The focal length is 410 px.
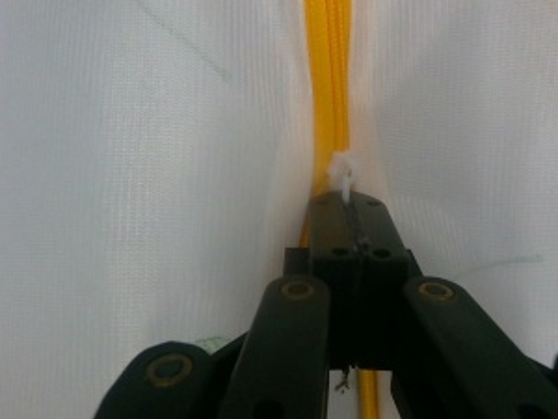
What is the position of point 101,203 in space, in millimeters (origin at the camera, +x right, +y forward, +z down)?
(-57, 135, -2)

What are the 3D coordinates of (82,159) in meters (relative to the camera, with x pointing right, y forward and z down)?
(-0.062, 0.133, -0.016)

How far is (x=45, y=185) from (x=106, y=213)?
21 mm

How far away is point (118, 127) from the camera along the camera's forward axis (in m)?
0.13

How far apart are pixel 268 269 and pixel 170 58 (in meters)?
0.07

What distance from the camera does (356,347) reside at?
81 millimetres

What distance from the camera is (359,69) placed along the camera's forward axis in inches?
4.36

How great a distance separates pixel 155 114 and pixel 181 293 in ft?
0.19

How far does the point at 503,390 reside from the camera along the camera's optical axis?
1.96 inches

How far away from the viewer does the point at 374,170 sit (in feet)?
0.40

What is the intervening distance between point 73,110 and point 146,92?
2.4 centimetres

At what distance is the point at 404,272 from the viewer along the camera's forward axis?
0.08m

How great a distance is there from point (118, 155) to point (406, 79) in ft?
0.30

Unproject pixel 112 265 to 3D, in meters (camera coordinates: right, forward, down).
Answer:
(-0.055, 0.138, 0.019)

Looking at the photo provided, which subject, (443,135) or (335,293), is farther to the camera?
(443,135)

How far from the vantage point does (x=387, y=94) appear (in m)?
0.11

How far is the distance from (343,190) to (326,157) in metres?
0.01

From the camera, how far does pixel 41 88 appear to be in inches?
5.11

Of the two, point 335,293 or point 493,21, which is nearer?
point 335,293

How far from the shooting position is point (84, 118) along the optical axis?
0.13m
